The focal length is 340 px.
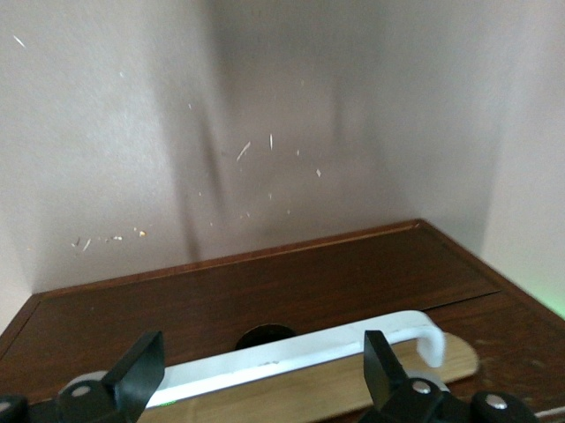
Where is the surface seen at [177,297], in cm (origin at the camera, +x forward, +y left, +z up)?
(25.2, 8.0, -6.1)

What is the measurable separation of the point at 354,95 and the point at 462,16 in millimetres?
101

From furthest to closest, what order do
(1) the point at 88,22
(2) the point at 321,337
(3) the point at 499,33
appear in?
(3) the point at 499,33
(1) the point at 88,22
(2) the point at 321,337

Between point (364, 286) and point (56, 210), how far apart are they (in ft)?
0.758

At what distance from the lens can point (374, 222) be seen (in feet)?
1.039

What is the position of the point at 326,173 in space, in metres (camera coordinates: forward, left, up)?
(0.286, -0.034, 0.035)

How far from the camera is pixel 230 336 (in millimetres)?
211

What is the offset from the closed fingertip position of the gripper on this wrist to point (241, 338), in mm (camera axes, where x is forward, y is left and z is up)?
(43, 16, -13)

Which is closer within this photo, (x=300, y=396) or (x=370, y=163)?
(x=300, y=396)

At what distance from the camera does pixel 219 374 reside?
0.146 m

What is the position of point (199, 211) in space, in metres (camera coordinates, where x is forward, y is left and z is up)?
(0.274, 0.068, 0.003)

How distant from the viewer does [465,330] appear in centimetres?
19.6

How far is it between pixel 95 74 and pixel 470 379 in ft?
0.926

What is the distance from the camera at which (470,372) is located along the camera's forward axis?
0.168 meters

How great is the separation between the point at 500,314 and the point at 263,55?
0.228 m

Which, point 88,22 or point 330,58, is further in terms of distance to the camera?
point 330,58

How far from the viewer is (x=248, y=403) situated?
0.163m

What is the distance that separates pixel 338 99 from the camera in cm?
26.4

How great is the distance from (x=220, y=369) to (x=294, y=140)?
178 millimetres

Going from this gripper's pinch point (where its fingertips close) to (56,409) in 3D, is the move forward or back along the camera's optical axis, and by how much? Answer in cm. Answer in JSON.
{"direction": "back", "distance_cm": 6.4}

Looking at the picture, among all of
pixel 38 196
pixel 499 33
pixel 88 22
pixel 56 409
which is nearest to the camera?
pixel 56 409

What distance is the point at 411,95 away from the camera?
0.276 metres

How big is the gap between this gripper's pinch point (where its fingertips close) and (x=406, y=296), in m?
0.112

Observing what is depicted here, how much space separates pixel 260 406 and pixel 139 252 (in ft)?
0.553

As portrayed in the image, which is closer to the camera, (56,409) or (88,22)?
(56,409)

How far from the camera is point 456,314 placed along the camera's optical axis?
0.207 m

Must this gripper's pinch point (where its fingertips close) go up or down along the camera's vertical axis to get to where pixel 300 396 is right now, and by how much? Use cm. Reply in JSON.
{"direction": "down", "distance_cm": 2.5}
